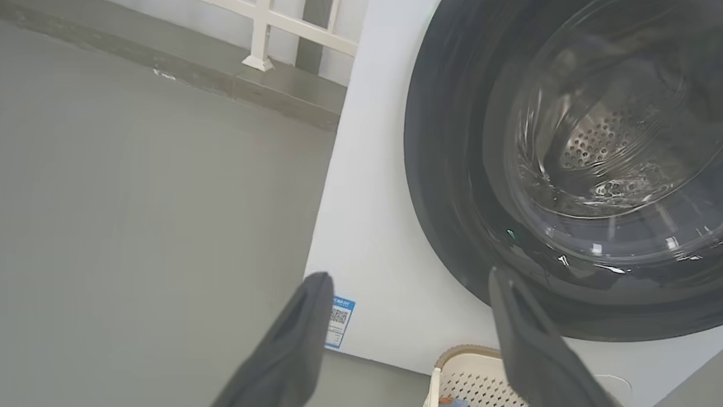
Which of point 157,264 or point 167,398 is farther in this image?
point 157,264

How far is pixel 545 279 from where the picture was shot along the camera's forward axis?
1.401 ft

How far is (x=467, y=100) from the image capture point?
36.2cm

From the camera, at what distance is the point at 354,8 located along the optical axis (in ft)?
3.58

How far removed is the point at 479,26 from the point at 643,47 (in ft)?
0.57

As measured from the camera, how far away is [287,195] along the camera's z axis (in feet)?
3.02

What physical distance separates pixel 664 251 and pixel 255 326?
1.837ft

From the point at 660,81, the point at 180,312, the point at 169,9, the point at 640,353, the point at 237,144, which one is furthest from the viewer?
the point at 169,9

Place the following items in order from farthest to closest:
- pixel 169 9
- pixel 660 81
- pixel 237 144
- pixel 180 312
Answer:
pixel 169 9, pixel 237 144, pixel 180 312, pixel 660 81

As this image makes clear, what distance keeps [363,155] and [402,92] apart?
0.248ft

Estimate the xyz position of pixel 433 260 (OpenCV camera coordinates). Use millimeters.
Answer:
(85, 69, 474)

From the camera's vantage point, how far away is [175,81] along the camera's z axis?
1.25 metres

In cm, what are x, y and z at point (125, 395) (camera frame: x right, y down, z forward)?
(-27.8, 22.8, 49.6)

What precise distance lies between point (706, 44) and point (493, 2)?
21.5cm

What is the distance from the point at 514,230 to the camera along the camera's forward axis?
1.395 ft

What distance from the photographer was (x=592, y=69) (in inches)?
14.95

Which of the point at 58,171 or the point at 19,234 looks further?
the point at 58,171

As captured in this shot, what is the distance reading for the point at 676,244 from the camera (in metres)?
0.42

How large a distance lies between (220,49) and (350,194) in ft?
3.29

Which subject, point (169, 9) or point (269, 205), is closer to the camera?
point (269, 205)

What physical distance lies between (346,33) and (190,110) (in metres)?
0.45

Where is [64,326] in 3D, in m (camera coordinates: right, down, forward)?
(-0.378, 0.159, 0.553)

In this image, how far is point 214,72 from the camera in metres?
1.18
